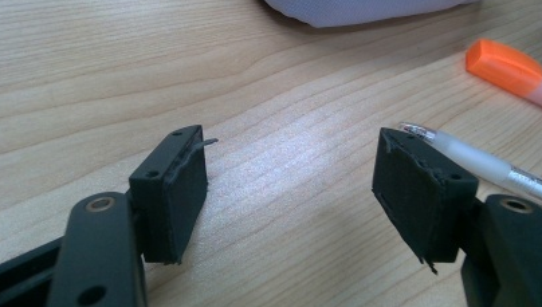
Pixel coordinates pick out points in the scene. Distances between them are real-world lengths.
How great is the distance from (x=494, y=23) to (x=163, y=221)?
0.281 meters

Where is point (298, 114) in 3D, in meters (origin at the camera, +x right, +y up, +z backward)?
(0.013, 0.018, -0.133)

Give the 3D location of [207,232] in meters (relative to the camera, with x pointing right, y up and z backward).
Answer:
(-0.022, -0.027, -0.099)

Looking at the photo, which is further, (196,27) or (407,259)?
(196,27)

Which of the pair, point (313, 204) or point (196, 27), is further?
point (196, 27)

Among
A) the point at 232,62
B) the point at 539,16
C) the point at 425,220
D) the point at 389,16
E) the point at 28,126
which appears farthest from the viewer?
the point at 539,16

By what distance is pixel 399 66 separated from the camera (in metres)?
0.169

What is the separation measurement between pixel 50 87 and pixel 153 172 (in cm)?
7.7

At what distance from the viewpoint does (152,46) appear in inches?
5.16

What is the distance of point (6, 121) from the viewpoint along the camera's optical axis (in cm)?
10.0

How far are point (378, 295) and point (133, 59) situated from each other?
0.444ft

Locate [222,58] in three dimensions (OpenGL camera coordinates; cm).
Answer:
(-2.3, 4.5, -13.8)

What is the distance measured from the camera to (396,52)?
0.174 meters

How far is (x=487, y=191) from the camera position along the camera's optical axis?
0.453ft

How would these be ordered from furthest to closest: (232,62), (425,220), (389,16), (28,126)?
(389,16)
(232,62)
(28,126)
(425,220)

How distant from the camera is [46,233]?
0.087m

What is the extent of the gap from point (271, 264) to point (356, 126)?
2.97 inches

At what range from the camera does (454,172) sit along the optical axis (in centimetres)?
7.3

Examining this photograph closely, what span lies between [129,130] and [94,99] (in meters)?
0.019

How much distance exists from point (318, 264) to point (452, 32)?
7.67 inches

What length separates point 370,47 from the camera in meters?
0.170

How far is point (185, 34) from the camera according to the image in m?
0.140

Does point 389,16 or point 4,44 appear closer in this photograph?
point 4,44
